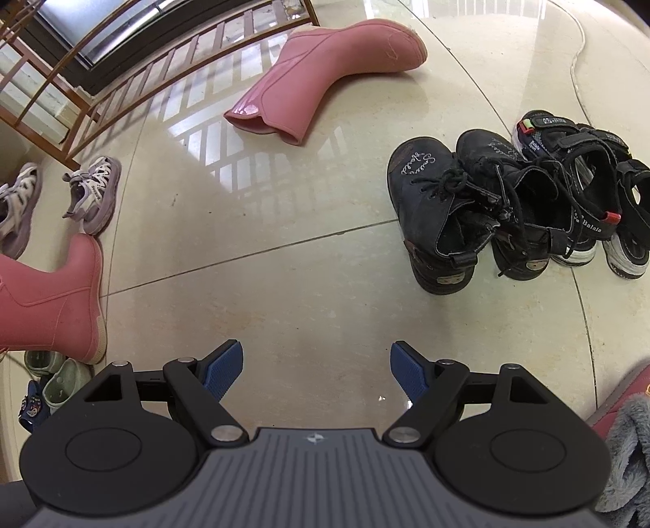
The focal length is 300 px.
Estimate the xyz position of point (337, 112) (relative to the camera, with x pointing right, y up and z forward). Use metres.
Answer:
(0.028, 0.212, 0.363)

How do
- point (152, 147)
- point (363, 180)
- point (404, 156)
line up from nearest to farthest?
point (404, 156) < point (363, 180) < point (152, 147)

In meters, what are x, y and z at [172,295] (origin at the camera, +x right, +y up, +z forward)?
(-0.181, -0.029, 0.349)

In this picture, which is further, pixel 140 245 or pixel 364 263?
pixel 140 245

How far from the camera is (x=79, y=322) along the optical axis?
1.076 feet

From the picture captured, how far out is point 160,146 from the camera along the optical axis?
1.519 feet

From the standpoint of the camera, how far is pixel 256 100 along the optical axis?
1.160 feet

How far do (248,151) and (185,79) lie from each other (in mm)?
363

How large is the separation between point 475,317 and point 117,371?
26.8 cm

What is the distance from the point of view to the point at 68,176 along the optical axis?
39.1 centimetres

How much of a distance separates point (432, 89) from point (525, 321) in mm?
314

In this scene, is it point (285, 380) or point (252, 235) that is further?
point (252, 235)

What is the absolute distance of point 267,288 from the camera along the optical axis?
1.030ft

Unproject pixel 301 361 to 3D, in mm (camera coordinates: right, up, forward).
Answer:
(-15, -85, 281)

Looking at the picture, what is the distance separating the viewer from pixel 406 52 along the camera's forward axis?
0.289 metres

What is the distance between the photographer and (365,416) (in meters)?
0.248

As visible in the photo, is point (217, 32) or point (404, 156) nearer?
point (404, 156)

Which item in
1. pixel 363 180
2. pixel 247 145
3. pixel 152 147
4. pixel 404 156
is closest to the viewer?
pixel 404 156

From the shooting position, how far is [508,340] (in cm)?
23.0

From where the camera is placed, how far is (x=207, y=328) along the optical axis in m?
0.321

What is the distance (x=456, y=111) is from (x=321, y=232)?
0.776 ft

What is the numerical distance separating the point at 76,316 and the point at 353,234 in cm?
39.4

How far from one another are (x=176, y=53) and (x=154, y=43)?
322 millimetres
